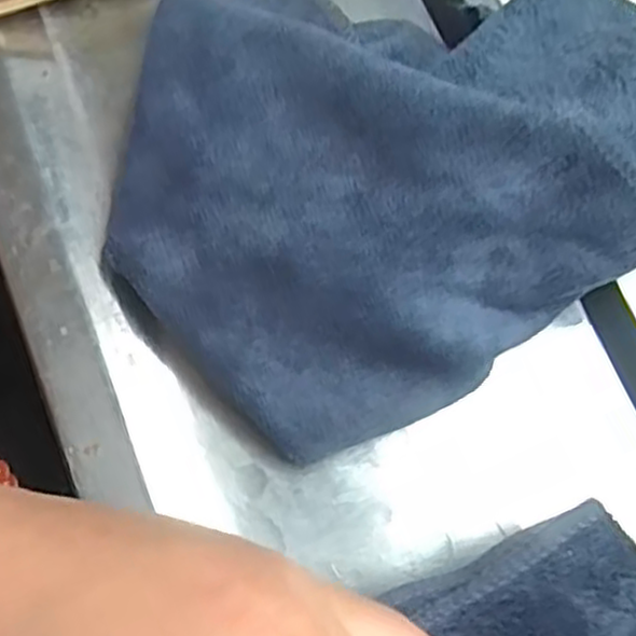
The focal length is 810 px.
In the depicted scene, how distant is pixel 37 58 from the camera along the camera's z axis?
1.031ft

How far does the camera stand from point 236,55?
270 millimetres

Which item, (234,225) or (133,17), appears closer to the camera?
(234,225)

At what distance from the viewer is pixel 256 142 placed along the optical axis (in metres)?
0.264

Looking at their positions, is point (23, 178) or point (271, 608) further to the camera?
point (23, 178)

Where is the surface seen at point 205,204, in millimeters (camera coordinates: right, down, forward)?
(-37, -37, 267)

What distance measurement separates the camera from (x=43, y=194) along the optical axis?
0.294m

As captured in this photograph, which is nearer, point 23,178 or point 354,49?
point 354,49

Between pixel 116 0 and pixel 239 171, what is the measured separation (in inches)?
4.48

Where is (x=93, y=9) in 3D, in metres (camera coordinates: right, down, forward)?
(-0.088, -0.119, 0.325)

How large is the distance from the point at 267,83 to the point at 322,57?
0.76 inches

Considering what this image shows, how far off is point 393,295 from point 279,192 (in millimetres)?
49

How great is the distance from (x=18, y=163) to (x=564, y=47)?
189 mm

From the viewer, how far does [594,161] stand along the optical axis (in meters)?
0.251

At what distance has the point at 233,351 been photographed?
0.864ft

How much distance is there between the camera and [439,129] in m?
0.244

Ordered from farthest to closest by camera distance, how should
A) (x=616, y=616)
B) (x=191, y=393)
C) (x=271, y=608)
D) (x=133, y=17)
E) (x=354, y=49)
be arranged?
(x=133, y=17), (x=191, y=393), (x=354, y=49), (x=616, y=616), (x=271, y=608)

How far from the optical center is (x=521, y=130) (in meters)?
0.244

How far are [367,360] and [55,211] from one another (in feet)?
0.409

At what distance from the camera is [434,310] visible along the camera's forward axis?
0.259 meters

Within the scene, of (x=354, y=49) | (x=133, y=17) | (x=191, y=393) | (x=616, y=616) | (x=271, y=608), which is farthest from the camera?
(x=133, y=17)

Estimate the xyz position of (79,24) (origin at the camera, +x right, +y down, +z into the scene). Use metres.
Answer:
(-0.093, -0.113, 0.322)

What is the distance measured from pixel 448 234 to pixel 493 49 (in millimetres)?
60
